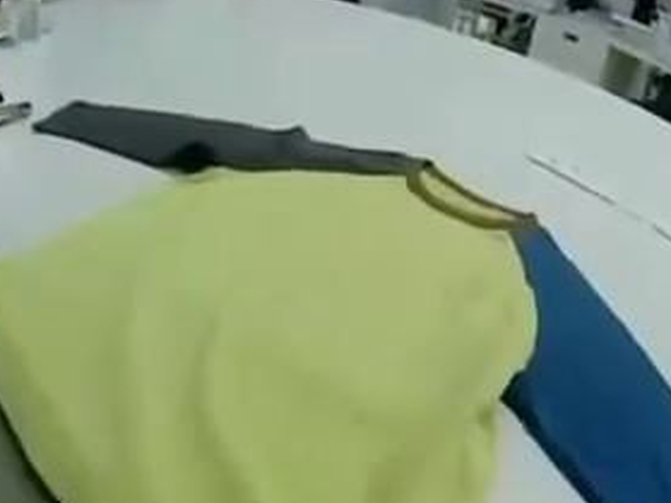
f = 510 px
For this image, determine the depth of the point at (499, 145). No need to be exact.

The point at (499, 145) sits about 24 inches away.

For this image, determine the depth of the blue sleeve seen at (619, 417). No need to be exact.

The blue sleeve seen at (619, 417) sits about 11 inches away.

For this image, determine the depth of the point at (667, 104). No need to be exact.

The point at (667, 104) sits about 104 inches away.

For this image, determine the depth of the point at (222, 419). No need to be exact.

The point at (222, 419) sits about 10 inches away.

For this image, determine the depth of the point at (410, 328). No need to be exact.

The point at (410, 328) sits about 13 inches away.

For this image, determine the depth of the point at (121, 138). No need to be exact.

The point at (121, 138) sits about 20 inches away.

